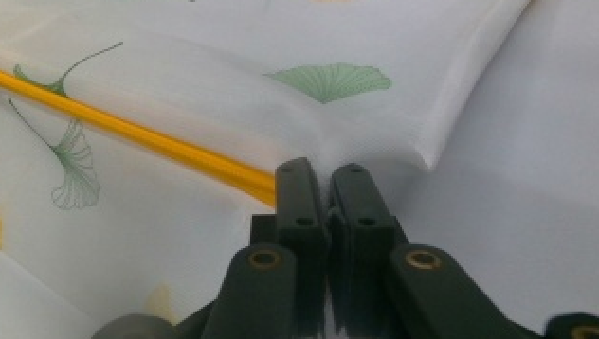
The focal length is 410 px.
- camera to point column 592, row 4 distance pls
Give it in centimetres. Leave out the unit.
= 18.0
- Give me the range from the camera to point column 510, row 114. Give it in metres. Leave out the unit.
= 0.168
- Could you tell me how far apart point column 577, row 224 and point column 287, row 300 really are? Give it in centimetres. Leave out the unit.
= 12.8
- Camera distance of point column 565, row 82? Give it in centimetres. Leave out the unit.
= 16.8
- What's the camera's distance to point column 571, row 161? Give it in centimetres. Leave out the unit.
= 15.4
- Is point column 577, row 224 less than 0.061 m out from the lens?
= no
